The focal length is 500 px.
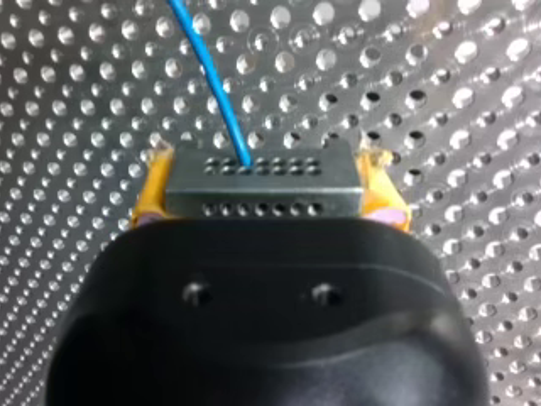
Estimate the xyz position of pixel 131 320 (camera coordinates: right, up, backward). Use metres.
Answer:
(-0.020, -0.017, -0.072)

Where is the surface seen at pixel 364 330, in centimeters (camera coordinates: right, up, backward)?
(1.3, -1.8, -7.1)

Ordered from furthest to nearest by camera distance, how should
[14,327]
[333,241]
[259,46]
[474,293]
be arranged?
[14,327] > [474,293] > [259,46] > [333,241]

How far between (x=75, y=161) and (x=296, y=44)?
0.530ft

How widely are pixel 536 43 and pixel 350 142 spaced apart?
3.47 inches

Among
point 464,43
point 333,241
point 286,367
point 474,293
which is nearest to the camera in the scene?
point 286,367

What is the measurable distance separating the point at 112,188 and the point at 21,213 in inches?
3.42

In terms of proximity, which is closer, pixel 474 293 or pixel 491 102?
pixel 491 102

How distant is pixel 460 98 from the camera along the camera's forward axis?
0.762ft

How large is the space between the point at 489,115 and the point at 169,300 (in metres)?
0.202

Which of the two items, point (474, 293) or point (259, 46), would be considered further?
point (474, 293)

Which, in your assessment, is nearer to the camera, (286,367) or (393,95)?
(286,367)

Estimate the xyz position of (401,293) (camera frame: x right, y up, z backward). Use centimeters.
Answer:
(2.0, -1.4, -7.7)

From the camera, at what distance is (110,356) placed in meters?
0.071

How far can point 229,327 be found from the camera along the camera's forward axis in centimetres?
7.1

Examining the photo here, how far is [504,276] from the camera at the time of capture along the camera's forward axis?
0.887ft

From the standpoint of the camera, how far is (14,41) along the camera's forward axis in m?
0.286

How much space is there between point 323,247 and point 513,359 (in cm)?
26.0

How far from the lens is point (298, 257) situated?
0.084 meters

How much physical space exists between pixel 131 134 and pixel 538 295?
0.238 m

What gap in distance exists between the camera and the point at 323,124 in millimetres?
256

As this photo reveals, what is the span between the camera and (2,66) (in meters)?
0.293

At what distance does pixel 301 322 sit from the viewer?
2.83 inches
